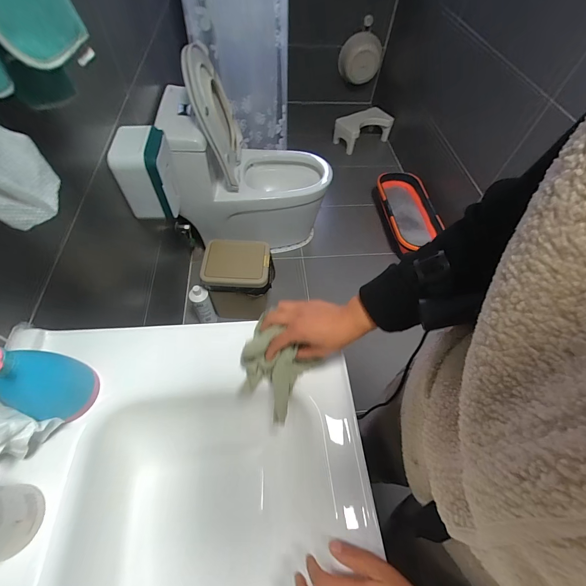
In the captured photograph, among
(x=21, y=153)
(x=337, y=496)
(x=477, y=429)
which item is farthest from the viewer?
(x=337, y=496)

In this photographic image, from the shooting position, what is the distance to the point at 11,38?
30.9cm

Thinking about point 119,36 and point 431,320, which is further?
point 119,36

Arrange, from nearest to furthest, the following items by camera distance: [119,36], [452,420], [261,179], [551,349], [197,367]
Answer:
[551,349] → [452,420] → [197,367] → [119,36] → [261,179]

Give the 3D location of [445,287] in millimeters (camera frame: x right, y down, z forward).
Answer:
(172, -6, 335)

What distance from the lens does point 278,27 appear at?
1.366 m

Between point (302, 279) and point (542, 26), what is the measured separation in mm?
1330

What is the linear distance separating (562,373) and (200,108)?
1219mm

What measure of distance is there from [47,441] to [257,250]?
34.91 inches

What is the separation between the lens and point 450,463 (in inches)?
9.91

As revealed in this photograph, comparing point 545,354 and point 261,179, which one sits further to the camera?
point 261,179

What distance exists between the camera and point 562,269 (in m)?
0.162

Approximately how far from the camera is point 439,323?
12.96 inches

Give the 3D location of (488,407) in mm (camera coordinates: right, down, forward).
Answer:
(117, 69, 178)

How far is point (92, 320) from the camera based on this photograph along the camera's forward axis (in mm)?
927

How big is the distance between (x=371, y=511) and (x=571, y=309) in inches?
14.28

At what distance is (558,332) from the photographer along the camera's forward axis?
0.524 ft

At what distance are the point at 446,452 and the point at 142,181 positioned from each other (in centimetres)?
87.0

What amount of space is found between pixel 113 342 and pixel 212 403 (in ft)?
0.613

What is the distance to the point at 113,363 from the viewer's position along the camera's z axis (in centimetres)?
46.8

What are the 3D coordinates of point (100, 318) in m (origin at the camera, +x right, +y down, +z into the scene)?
(-0.614, 0.080, 0.949)

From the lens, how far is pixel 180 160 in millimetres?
1100

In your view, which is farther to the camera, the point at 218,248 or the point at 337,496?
the point at 218,248
